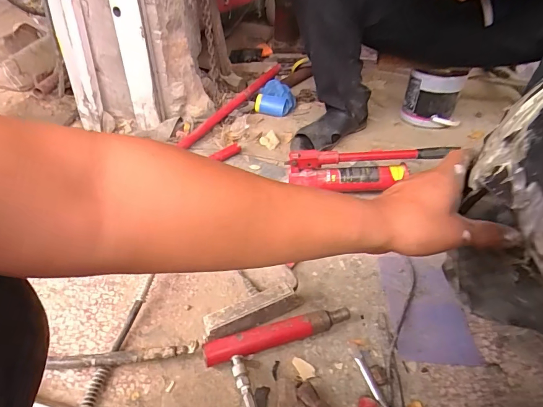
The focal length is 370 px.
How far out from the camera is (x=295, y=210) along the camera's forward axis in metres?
0.294

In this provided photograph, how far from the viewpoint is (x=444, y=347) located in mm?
656

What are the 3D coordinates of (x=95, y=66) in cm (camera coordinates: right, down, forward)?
(-54.2, -42.2, 109.3)

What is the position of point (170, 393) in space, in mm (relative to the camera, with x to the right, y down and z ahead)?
(-164, 308, 583)

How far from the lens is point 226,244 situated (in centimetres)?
26.9

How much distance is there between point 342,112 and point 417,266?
48.4 cm

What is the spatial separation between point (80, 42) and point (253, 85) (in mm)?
556

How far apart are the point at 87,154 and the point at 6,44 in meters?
1.862

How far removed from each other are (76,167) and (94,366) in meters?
0.525

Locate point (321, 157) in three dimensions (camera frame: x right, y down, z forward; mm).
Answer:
(116, -108, 868)

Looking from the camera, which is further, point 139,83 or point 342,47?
point 139,83

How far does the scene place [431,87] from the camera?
1.119 meters

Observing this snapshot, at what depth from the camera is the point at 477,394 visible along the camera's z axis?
60.8cm

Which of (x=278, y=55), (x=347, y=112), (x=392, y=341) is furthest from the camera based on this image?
(x=278, y=55)

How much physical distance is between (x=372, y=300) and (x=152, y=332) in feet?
1.383

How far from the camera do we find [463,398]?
0.601m

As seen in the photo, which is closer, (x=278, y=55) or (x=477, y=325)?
(x=477, y=325)

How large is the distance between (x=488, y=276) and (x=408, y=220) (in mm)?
185

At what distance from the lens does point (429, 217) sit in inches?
13.55

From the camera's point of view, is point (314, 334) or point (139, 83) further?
point (139, 83)

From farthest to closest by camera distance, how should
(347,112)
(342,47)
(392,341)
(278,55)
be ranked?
(278,55), (347,112), (342,47), (392,341)

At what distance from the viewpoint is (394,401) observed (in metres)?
0.588

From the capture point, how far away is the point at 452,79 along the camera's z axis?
3.625 ft
